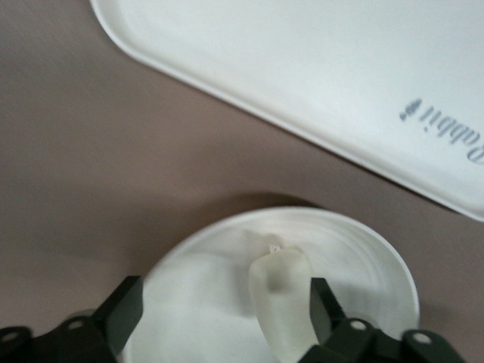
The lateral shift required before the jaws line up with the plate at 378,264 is 0.101 m right.
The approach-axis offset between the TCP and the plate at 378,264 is 0.034 m.
